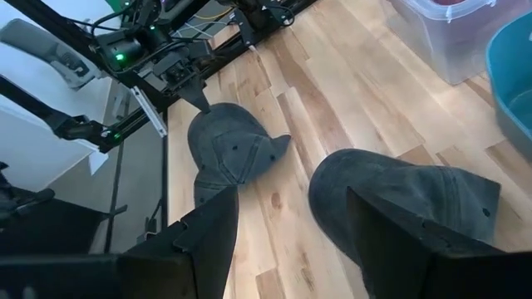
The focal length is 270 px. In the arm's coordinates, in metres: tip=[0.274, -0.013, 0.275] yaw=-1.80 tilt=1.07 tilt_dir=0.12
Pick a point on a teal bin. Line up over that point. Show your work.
Teal bin: pixel (509, 53)
Where the gripper would land: (411, 285)
Gap right in the image ≈ 0.166 m
Gap up in the image ≈ 0.200 m
Image right, in the arm's axes = (cos(yaw), sin(yaw)) = (cos(-1.80), sin(-1.80)) = (-0.227, -0.974)
Image up, in the arm's axes = (-sin(yaw), cos(yaw)) = (0.974, -0.227)
Move = gap right × image right + gap up × image up = 0.166 × (-0.227, -0.974) + 0.200 × (0.974, -0.227) = (0.157, -0.207) m
Target = tip + move = (0.274, -0.013) + (0.157, -0.207) = (0.431, -0.220) m
Distance to move = √(0.157² + (-0.207)²) = 0.260 m
Lined up before moving (within 0.02 m)? 0.260 ≥ 0.02, so no
